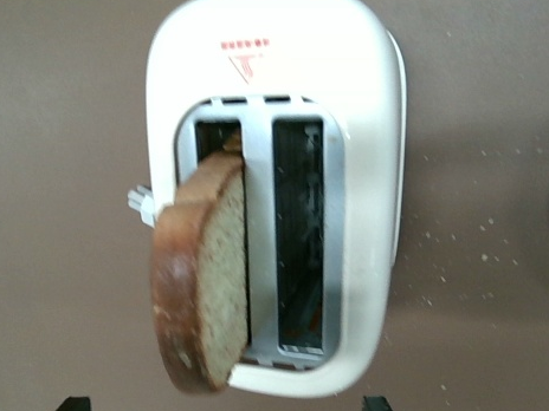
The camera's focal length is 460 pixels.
If I poke the right side of the tan bread slice at <199, 284>, as seen in the image, does it move closer to the white toaster at <291, 65>?
No
Would shifting the tan bread slice at <199, 284> a little to the left in the picture bring it closer to the white toaster at <291, 65> there?
No
If a horizontal line swept up the image from its bottom edge, which would it touch first, the tan bread slice at <199, 284> or the white toaster at <291, 65>?
The tan bread slice
